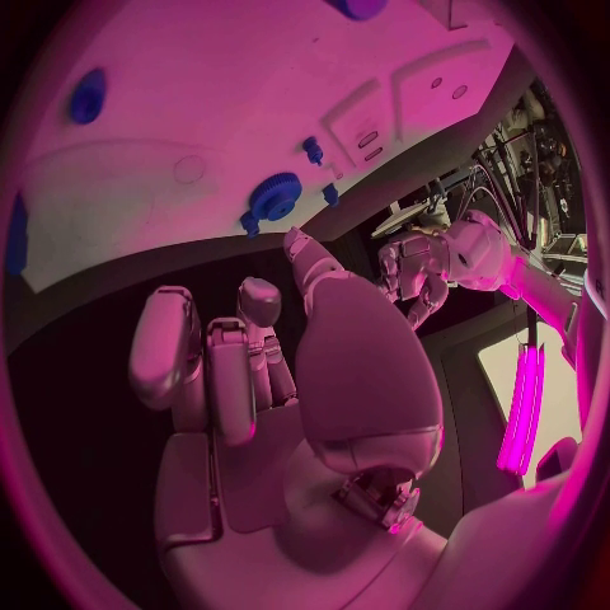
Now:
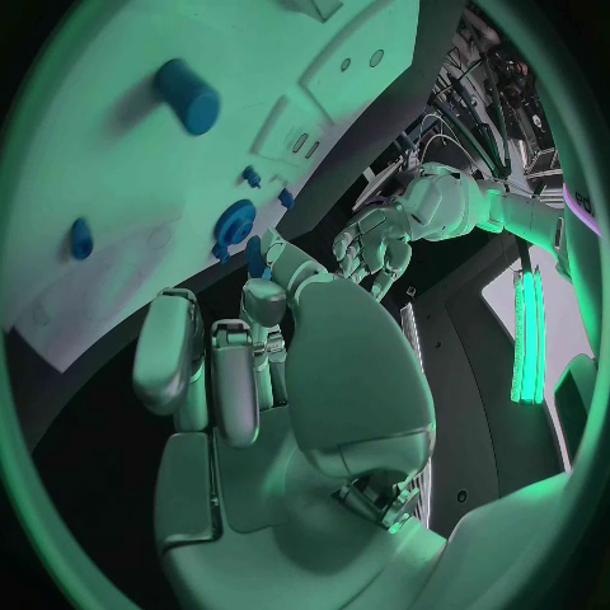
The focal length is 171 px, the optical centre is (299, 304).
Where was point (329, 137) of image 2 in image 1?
[391, 149]
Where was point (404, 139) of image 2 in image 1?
[437, 183]
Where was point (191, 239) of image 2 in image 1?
[224, 192]
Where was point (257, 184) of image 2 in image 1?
[318, 160]
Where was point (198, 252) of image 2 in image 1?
[226, 212]
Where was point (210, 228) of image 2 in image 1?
[247, 189]
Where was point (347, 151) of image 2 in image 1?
[395, 173]
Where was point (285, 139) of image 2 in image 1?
[358, 126]
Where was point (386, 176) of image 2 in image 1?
[410, 213]
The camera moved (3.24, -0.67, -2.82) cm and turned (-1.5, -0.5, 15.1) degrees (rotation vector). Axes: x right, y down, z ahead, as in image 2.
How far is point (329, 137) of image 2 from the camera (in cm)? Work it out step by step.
In image 1: (391, 149)
Lens distortion: too large to triangulate
Depth by eye ≈ 19.9 cm
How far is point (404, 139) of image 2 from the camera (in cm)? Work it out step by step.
In image 1: (437, 183)
Lens distortion: too large to triangulate
Depth by eye ≈ 84.8 cm
